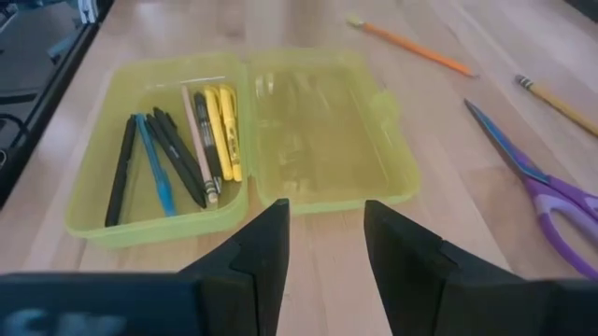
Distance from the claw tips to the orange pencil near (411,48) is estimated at 36.0 centimetres.
